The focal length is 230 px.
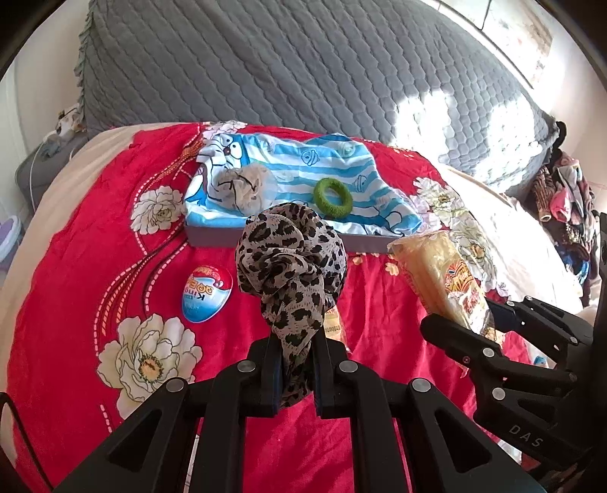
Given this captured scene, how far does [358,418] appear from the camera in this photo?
0.054m

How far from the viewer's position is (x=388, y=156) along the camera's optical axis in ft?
1.698

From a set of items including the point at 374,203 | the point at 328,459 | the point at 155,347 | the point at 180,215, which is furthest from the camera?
the point at 374,203

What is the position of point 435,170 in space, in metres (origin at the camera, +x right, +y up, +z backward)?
(0.373, 0.242, -0.529)

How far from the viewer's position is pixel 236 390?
2.55 inches

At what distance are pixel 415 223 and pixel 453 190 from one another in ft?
0.990

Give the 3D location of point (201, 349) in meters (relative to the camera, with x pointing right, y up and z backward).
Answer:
(-0.102, -0.094, -0.219)

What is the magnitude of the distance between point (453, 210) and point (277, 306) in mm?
500

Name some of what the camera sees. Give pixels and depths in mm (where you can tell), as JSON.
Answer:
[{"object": "grey quilted headboard", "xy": [265, 68], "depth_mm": 466}, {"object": "bed", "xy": [95, 235]}, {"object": "leopard scarf", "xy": [290, 258], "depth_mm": 95}, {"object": "green ring", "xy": [332, 198]}, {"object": "grey tray", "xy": [211, 237], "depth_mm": 283}, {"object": "blue egg", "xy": [205, 293], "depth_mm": 228}]

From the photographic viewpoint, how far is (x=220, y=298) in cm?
24.0

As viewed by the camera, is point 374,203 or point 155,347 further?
point 374,203

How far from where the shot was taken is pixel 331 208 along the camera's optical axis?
0.346 meters

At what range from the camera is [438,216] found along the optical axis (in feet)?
1.351

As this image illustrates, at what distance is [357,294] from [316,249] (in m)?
0.201

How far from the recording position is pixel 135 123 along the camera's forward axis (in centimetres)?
49.1

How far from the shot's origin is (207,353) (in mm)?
218

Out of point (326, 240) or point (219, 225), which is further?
point (219, 225)

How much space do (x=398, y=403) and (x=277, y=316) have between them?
57mm
